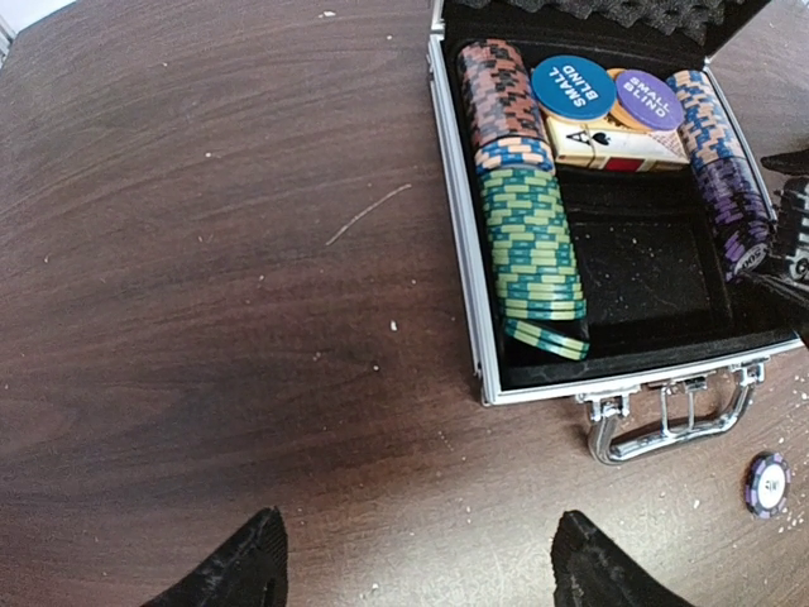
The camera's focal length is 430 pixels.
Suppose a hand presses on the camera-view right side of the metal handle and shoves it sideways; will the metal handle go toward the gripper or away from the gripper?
toward the gripper

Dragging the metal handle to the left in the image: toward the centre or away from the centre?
toward the centre

